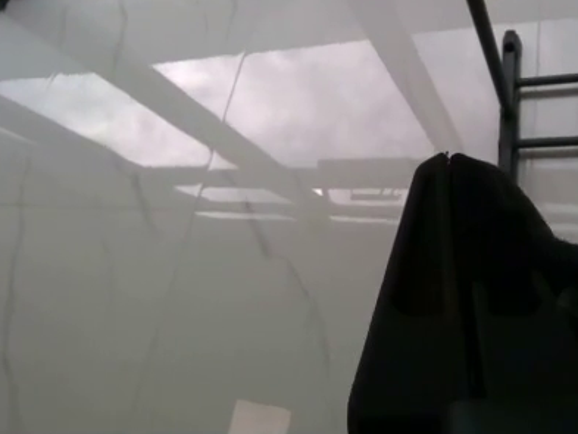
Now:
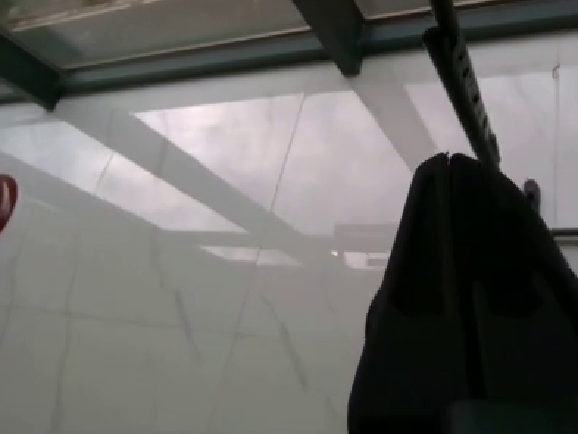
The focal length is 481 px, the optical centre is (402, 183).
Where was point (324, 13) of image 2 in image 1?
out of view
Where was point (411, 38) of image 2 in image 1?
out of view
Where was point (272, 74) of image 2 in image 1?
out of view
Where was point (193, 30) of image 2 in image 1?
out of view
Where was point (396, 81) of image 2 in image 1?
out of view
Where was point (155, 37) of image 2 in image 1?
out of view
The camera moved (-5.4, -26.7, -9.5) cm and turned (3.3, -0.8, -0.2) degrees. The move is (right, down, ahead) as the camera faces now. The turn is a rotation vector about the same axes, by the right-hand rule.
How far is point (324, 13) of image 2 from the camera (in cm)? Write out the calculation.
Match in image 1: out of view, so can't triangulate
Estimated depth: about 138.6 cm
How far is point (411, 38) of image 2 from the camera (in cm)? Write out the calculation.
Match in image 1: out of view, so can't triangulate
Estimated depth: about 149.9 cm
